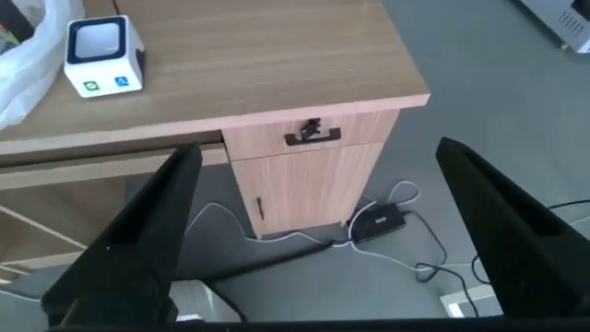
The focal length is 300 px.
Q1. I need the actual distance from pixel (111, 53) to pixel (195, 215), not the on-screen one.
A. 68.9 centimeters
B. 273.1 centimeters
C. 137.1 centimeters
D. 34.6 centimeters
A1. A

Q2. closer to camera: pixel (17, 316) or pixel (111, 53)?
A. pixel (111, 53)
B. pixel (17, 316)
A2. A

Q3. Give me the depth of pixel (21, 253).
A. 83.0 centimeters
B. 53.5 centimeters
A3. A

